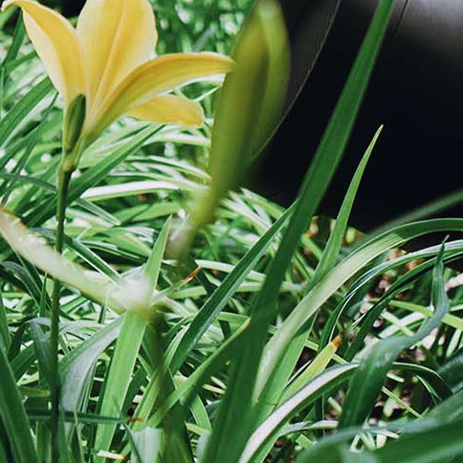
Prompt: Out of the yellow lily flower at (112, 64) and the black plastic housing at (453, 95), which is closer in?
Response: The yellow lily flower

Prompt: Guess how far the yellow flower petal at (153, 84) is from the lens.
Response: ~0.488 meters

